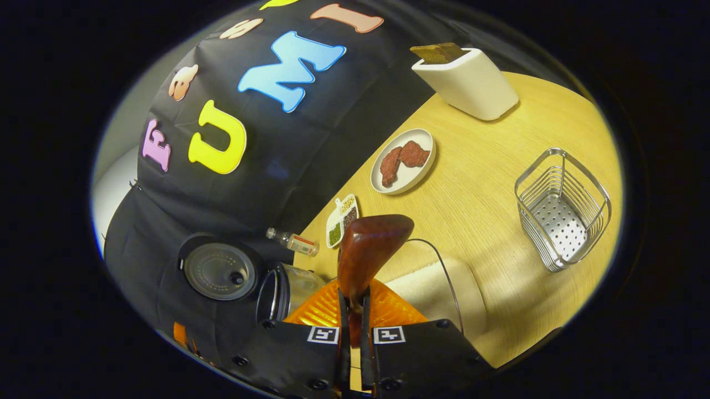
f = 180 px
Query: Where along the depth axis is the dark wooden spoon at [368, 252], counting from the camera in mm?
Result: 78
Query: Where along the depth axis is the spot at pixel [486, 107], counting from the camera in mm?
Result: 212
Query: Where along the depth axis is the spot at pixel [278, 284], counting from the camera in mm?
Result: 284
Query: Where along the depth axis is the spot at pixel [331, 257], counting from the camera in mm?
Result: 523
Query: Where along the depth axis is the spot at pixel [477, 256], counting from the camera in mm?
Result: 199
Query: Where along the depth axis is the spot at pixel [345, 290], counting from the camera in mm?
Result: 99
